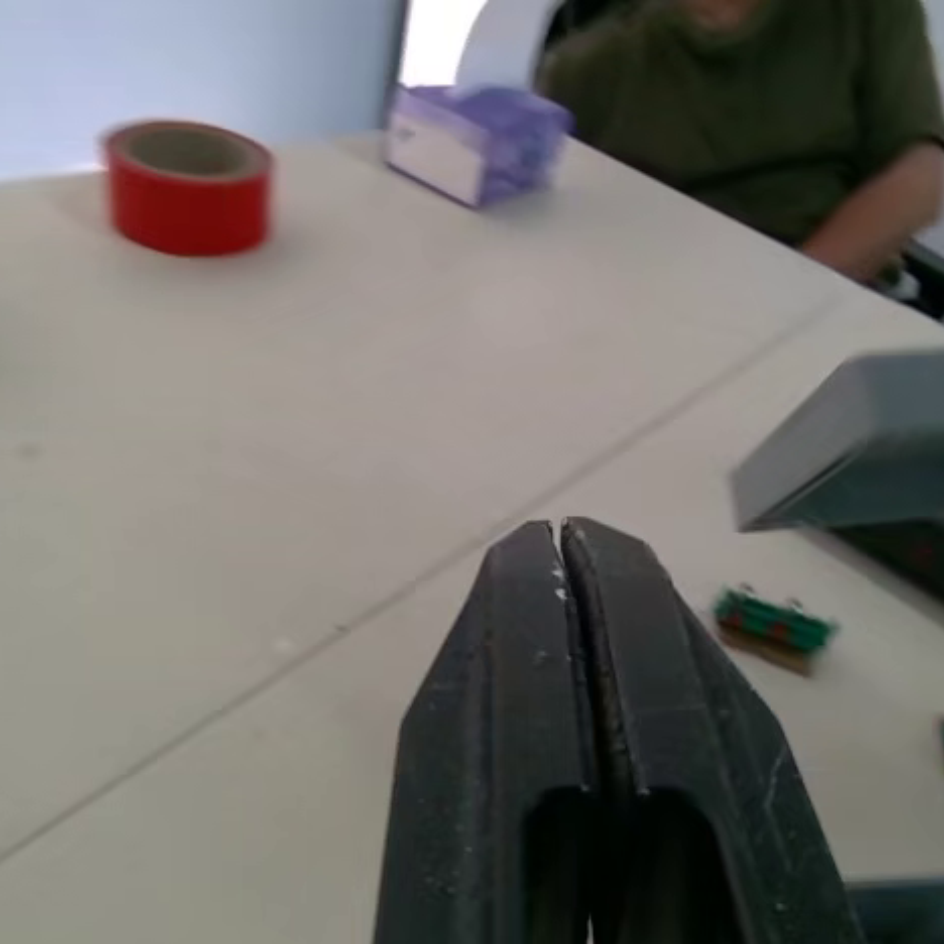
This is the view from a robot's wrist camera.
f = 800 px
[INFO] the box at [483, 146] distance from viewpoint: 0.614 metres
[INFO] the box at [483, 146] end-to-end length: 0.152 metres
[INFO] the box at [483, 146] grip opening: 0.099 metres
